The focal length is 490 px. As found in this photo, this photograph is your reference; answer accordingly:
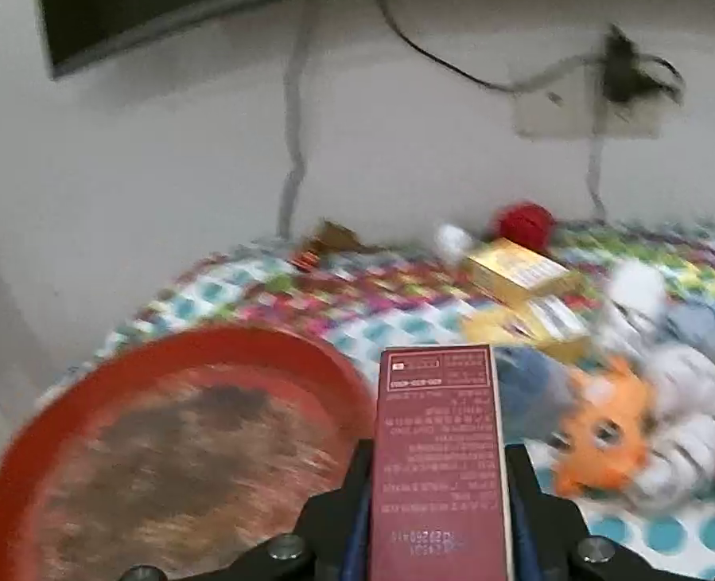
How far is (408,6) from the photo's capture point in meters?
0.460

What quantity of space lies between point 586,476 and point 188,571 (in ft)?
0.781

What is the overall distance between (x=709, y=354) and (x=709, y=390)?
40 millimetres

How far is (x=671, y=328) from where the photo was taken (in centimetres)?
28.2

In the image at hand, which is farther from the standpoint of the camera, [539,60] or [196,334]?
[539,60]

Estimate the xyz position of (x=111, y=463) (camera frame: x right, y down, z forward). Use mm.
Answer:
(-204, 133, 343)

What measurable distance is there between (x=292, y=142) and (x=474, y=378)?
1.627 ft

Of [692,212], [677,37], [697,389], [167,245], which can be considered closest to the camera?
[697,389]

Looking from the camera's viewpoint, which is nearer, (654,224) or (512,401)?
(512,401)

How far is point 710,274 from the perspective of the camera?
404 millimetres

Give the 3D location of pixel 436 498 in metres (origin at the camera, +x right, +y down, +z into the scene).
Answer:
(0.016, 0.044, 0.095)

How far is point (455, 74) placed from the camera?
49.1 centimetres

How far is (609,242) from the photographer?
0.500 metres

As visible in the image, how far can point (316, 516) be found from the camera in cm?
8.8

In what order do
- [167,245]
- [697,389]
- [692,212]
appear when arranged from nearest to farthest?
1. [697,389]
2. [692,212]
3. [167,245]

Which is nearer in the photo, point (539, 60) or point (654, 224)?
point (539, 60)

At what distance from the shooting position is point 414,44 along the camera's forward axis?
1.577 feet

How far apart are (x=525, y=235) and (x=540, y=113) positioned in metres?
0.149

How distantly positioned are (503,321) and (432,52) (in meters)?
0.310

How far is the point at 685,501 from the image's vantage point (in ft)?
0.703

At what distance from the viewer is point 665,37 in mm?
416

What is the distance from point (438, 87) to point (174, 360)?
389 millimetres

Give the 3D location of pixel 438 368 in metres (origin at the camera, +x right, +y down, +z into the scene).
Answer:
(0.020, 0.020, 0.120)
